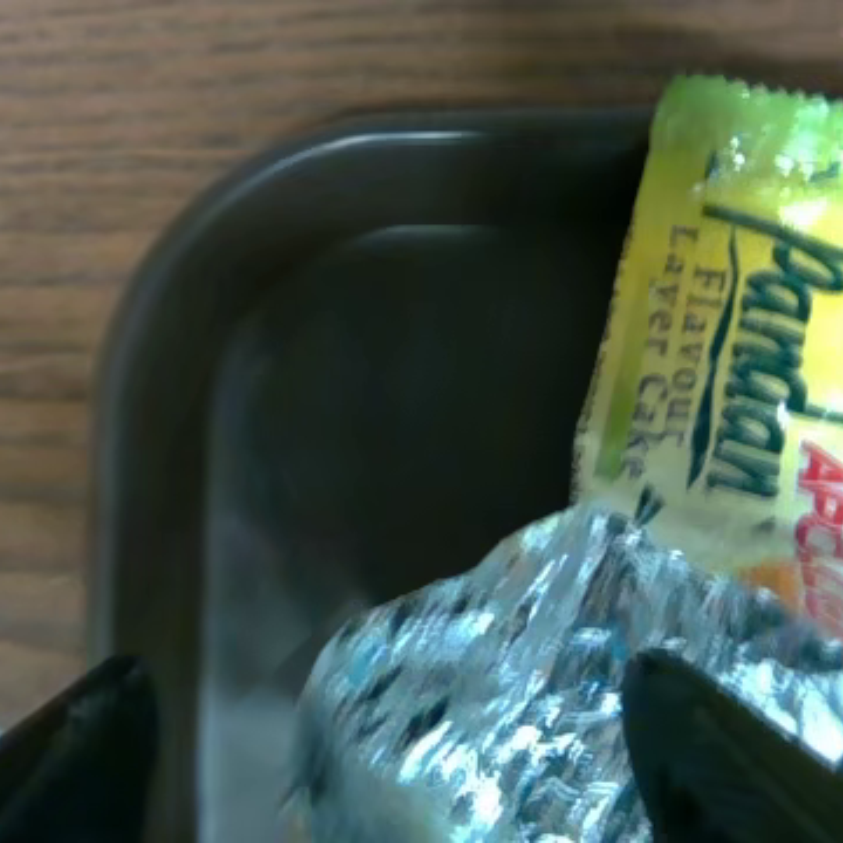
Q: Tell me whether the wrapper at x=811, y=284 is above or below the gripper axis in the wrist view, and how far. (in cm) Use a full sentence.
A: The TCP, moving up or down in the tool frame to center on the wrapper at x=811, y=284, needs to go 4 centimetres up.
